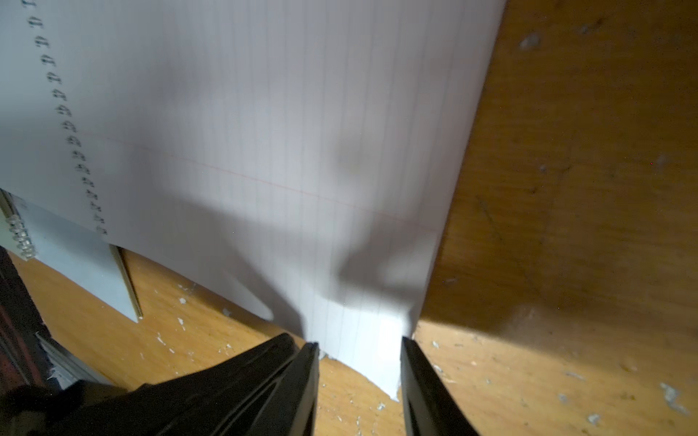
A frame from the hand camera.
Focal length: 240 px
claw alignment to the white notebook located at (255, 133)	left: 3.9 centimeters; up: 7.2 centimeters
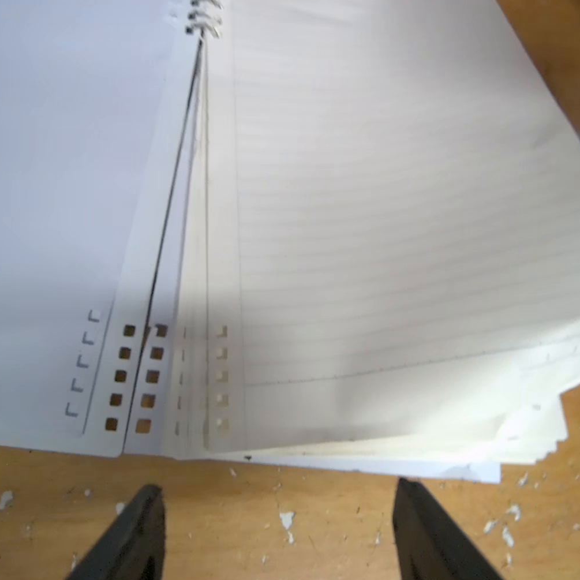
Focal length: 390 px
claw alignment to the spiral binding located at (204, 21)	left: 4.1 centimeters; up: 11.3 centimeters
